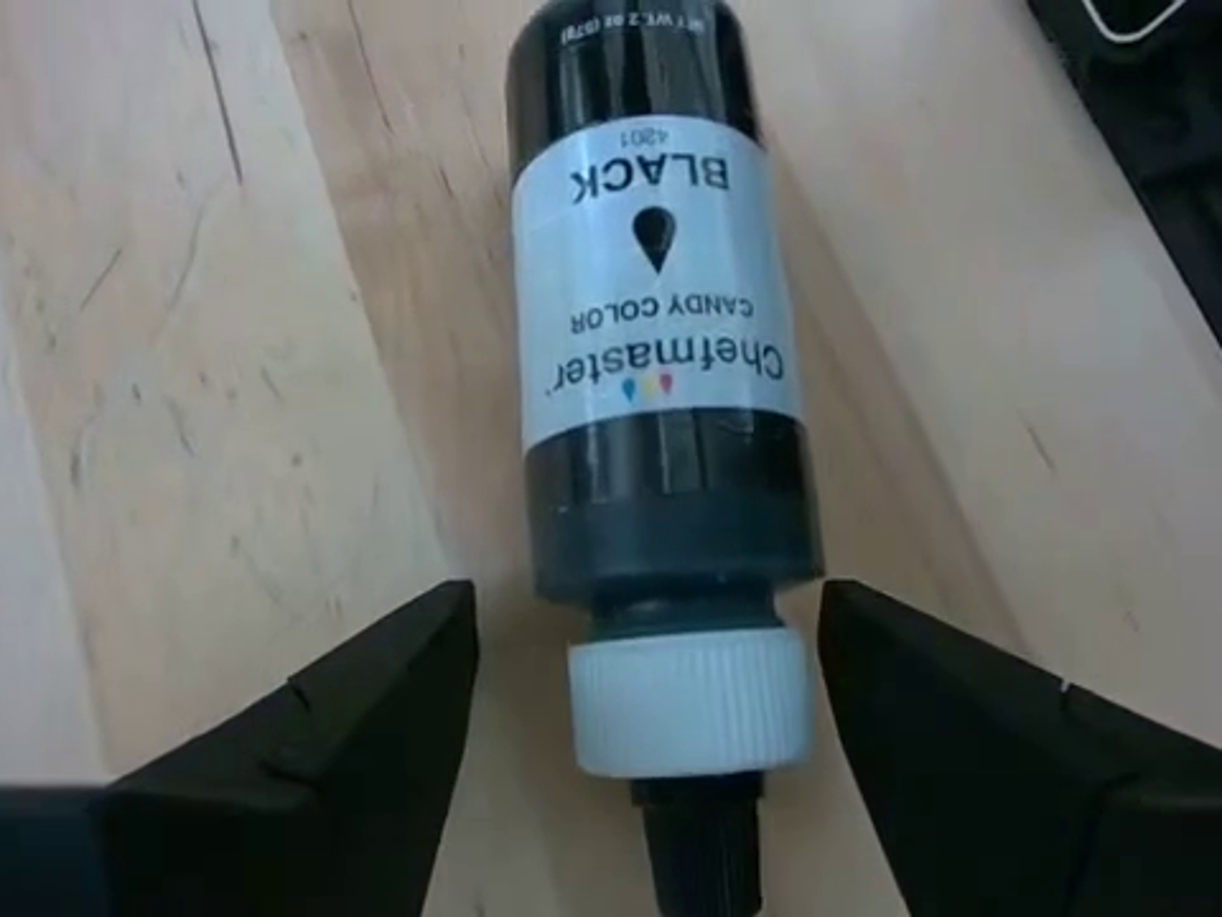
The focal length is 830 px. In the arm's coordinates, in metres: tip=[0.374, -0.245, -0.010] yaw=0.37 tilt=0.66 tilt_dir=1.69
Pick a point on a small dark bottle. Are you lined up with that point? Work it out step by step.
Small dark bottle: pixel (675, 531)
Spot straight below the gripper: (653, 610)
Offset right in the picture ≈ -0.005 m (measured parallel to the ground, though from here the point appears right of the landing spot)
Offset up in the picture ≈ 0.005 m
Picture right, in the arm's axes = (cos(yaw), sin(yaw)) = (cos(0.37), sin(0.37)) = (0.932, 0.362)
Picture up, in the arm's axes = (-sin(yaw), cos(yaw)) = (-0.362, 0.932)
Move = offset right × picture right + offset up × picture up = -0.005 × (0.932, 0.362) + 0.005 × (-0.362, 0.932) = (-0.006, 0.003) m
Target = tip + move = (0.374, -0.245) + (-0.006, 0.003) = (0.368, -0.242) m
Distance to move = √((-0.006)² + 0.003²) = 0.007 m
Lined up (within 0.02 m)? 0.007 < 0.02, so yes
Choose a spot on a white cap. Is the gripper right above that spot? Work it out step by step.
White cap: pixel (691, 701)
Spot straight below the gripper: (653, 610)
Offset right in the picture ≈ -0.003 m
Offset up in the picture ≈ -0.012 m
Picture right, in the arm's axes = (cos(yaw), sin(yaw)) = (cos(0.37), sin(0.37)) = (0.932, 0.362)
Picture up, in the arm's axes = (-sin(yaw), cos(yaw)) = (-0.362, 0.932)
Move = offset right × picture right + offset up × picture up = -0.003 × (0.932, 0.362) + (-0.012) × (-0.362, 0.932) = (0.002, -0.012) m
Target = tip + move = (0.374, -0.245) + (0.002, -0.012) = (0.376, -0.257) m
Distance to move = √(0.002² + (-0.012)²) = 0.012 m
Lined up (within 0.02 m)? 0.012 < 0.02, so yes
